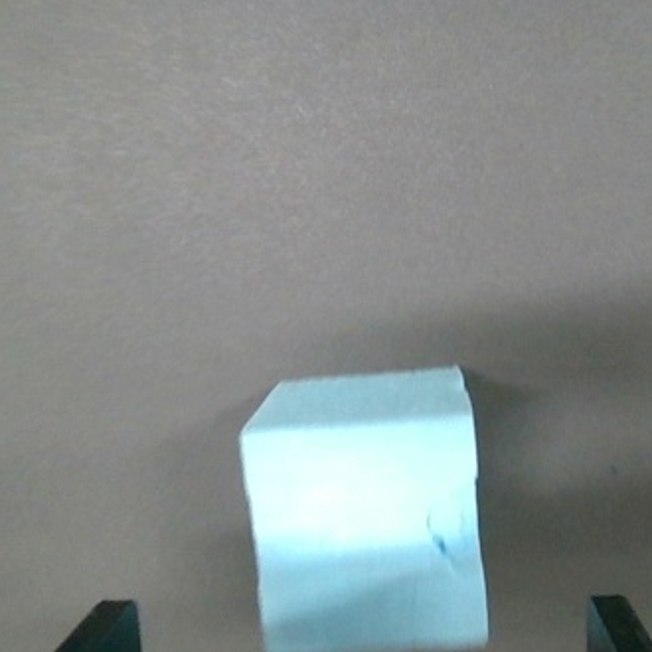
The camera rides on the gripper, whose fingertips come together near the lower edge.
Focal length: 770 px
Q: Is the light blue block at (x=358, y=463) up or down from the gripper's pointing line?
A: Up
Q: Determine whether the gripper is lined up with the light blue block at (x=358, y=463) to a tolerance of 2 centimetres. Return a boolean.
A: False
